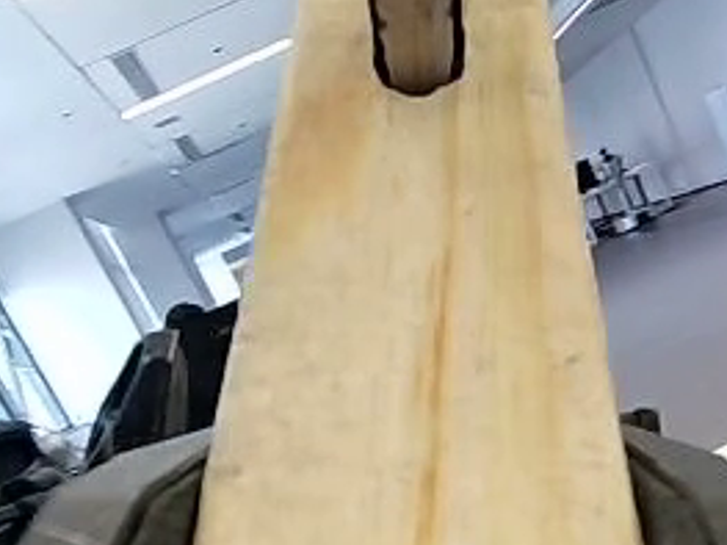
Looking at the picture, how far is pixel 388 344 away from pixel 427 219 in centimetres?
1.6

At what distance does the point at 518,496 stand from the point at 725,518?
0.056 ft

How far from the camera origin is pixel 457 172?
3.70 inches

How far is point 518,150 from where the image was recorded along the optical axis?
96 millimetres

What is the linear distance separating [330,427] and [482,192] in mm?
32

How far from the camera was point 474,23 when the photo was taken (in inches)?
4.33

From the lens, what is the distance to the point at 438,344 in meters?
0.081

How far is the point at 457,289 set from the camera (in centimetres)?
8.5

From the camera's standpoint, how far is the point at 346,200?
9.3 centimetres

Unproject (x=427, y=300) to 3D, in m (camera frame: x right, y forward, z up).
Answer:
(0.006, 0.084, -0.003)

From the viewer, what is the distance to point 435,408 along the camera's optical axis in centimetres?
7.7

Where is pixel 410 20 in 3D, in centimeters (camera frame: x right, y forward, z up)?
(0.5, 9.8, 2.7)

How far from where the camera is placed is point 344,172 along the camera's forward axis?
95 mm

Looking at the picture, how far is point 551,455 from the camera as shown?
2.84 inches

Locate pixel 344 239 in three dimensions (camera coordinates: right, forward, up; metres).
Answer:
(-0.002, 0.090, 0.003)
